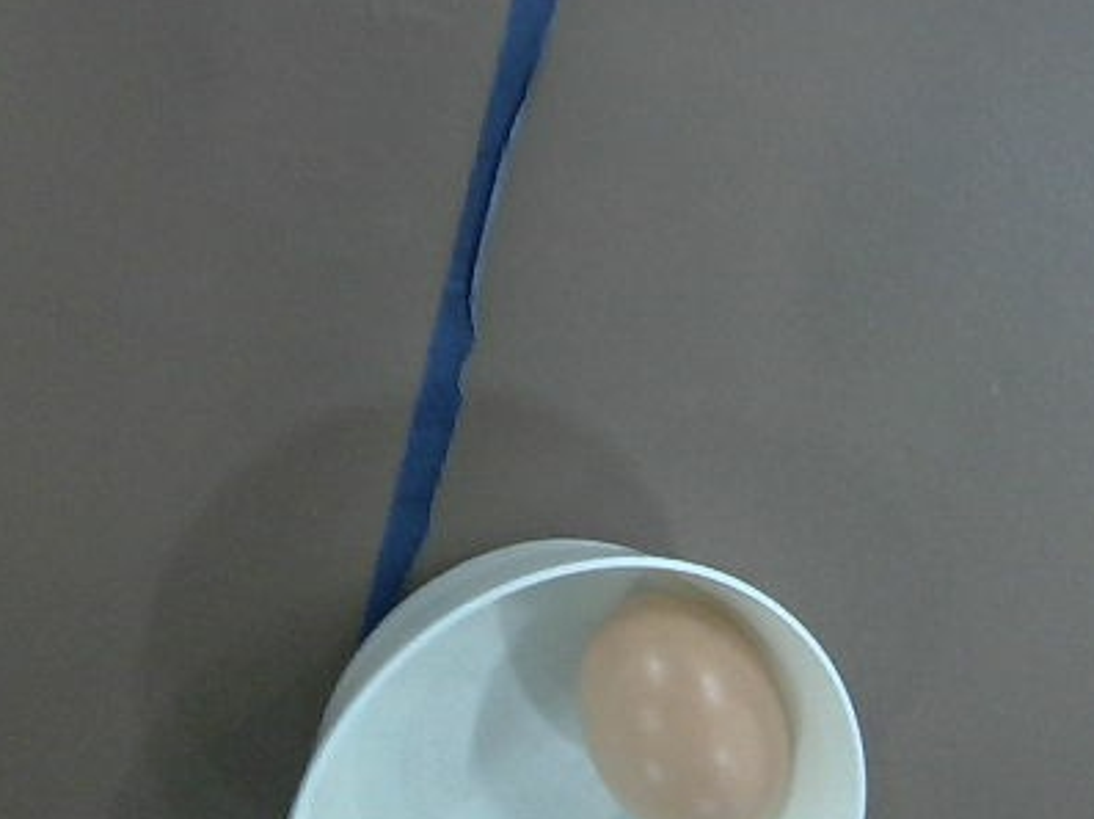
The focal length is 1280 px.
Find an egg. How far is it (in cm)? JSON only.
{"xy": [679, 699], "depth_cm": 27.3}
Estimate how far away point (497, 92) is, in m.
0.277
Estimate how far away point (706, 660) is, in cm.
27.5
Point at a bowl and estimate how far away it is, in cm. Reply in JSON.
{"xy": [453, 795], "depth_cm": 28.6}
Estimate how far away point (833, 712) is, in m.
0.267
